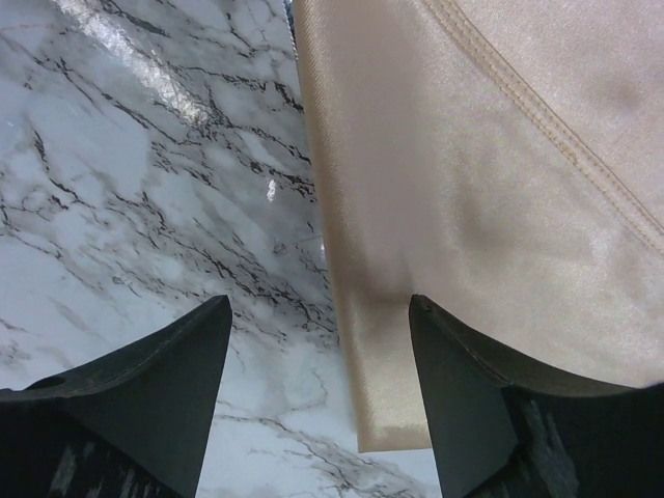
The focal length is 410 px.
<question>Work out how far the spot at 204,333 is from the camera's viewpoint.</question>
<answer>4.7in</answer>
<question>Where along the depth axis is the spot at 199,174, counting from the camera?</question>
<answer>5.8in</answer>
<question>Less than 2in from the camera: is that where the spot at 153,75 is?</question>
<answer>nope</answer>
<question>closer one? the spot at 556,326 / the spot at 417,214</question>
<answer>the spot at 417,214</answer>
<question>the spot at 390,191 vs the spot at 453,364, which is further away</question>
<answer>the spot at 390,191</answer>
